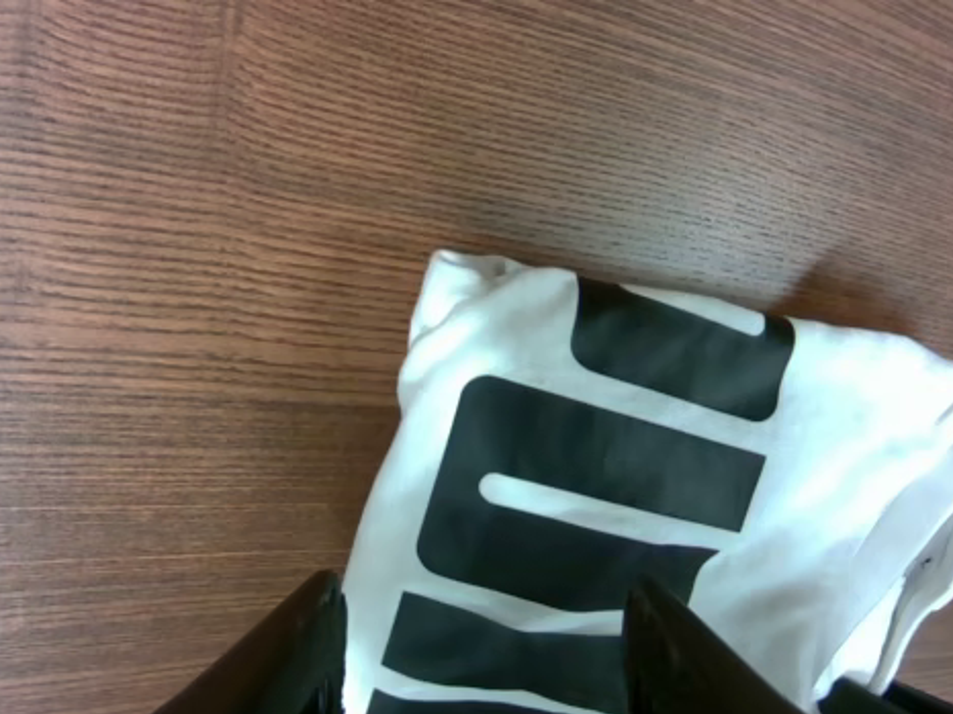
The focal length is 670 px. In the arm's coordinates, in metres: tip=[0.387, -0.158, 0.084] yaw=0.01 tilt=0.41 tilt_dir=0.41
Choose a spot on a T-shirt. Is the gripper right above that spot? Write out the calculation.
T-shirt: at (686, 440)
Where the gripper would land: (354, 394)
Error right in the picture ≈ 0.078 m
Error up in the picture ≈ -0.009 m
Picture right, in the arm's axes = (cos(yaw), sin(yaw)) = (cos(0.01), sin(0.01)) = (1.000, 0.010)
Picture up, in the arm's axes = (-sin(yaw), cos(yaw)) = (-0.010, 1.000)
Move = error right × picture right + error up × picture up = 0.078 × (1.000, 0.010) + (-0.009) × (-0.010, 1.000) = (0.078, -0.008) m
Goal = tip + move = (0.387, -0.158) + (0.078, -0.008) = (0.465, -0.166) m
Distance to move = √(0.078² + (-0.008)²) = 0.078 m
Lined up (within 0.02 m)? 0.078 ≥ 0.02, so no
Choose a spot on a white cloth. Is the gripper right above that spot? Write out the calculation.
White cloth: at (904, 440)
Where the gripper would land: (354, 394)
Error right in the picture ≈ 0.160 m
Error up in the picture ≈ -0.021 m
Picture right, in the arm's axes = (cos(yaw), sin(yaw)) = (cos(0.01), sin(0.01)) = (1.000, 0.010)
Picture up, in the arm's axes = (-sin(yaw), cos(yaw)) = (-0.010, 1.000)
Move = error right × picture right + error up × picture up = 0.160 × (1.000, 0.010) + (-0.021) × (-0.010, 1.000) = (0.160, -0.019) m
Goal = tip + move = (0.387, -0.158) + (0.160, -0.019) = (0.547, -0.177) m
Distance to move = √(0.160² + (-0.019)²) = 0.161 m
Lined up (within 0.02 m)? 0.161 ≥ 0.02, so no
